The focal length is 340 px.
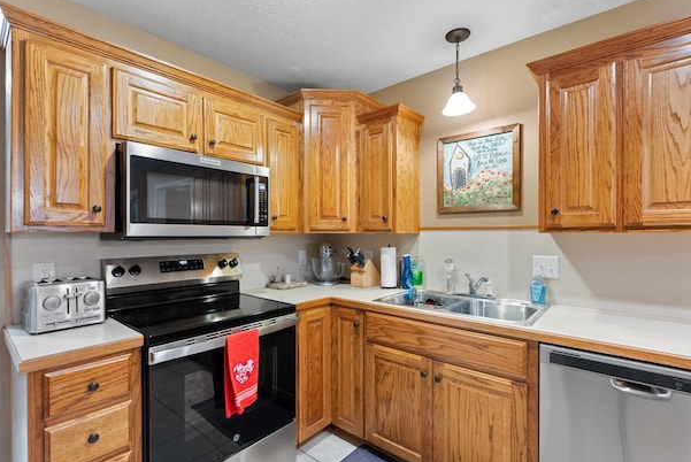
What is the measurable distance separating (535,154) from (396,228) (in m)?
0.94

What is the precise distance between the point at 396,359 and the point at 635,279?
1.28m

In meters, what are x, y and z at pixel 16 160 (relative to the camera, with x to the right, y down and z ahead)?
(-1.30, -0.28, 1.35)

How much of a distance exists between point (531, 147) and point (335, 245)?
5.52 feet

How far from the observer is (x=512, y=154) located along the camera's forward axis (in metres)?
2.14

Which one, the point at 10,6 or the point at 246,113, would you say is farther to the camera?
the point at 246,113

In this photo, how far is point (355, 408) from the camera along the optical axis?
6.95 ft

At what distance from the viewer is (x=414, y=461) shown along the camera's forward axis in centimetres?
186

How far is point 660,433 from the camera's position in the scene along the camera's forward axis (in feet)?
4.05

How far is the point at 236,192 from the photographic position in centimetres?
200

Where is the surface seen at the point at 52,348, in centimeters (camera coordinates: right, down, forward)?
(-103, 41, 119)

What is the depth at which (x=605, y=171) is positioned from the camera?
1557 millimetres

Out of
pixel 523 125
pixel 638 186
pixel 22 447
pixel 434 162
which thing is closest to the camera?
pixel 22 447

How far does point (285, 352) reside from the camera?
6.26 feet

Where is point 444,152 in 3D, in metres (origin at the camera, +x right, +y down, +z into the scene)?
(0.70, -0.55, 2.44)

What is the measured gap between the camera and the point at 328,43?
6.96 ft

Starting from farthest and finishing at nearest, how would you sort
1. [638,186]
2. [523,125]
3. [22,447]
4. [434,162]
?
1. [434,162]
2. [523,125]
3. [638,186]
4. [22,447]

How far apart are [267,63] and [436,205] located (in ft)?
5.05

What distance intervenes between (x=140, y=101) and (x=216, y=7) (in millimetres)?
633

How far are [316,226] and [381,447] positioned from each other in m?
1.43

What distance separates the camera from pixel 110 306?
68.3 inches

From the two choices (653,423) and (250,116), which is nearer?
(653,423)

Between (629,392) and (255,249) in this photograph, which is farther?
(255,249)
